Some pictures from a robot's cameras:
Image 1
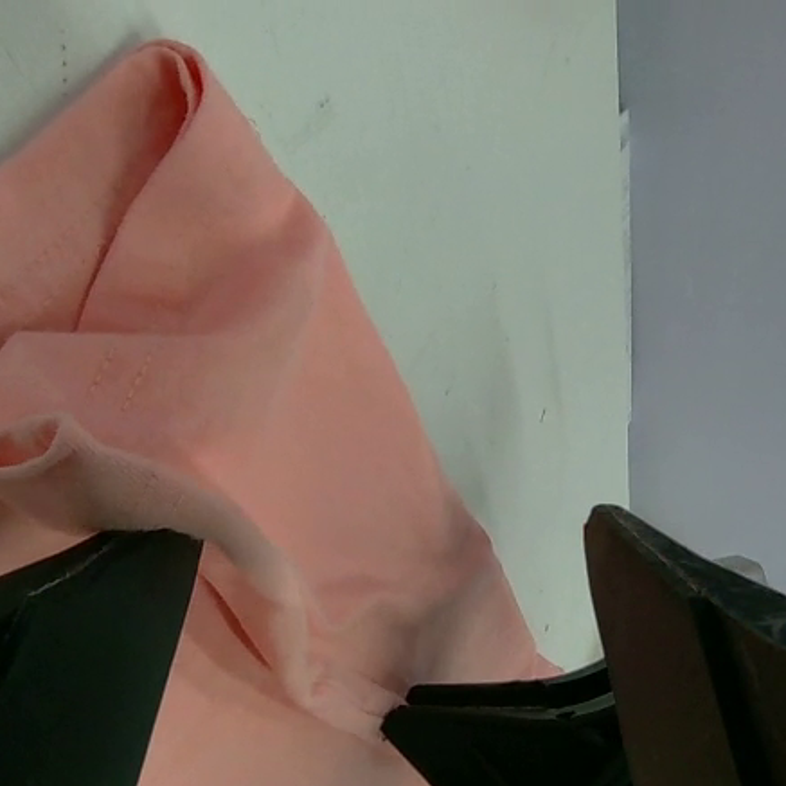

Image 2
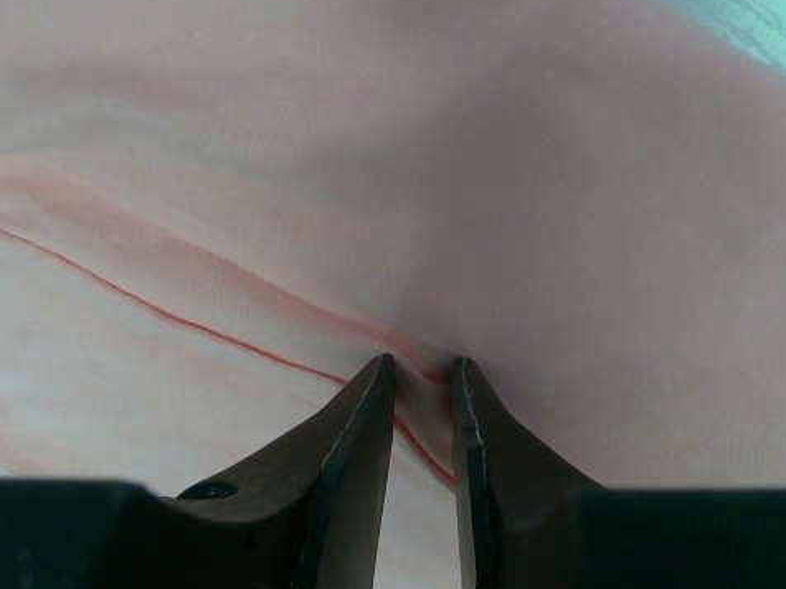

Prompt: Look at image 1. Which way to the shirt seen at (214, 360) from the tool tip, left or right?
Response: Left

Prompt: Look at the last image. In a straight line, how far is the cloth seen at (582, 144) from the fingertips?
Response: 2.5 inches

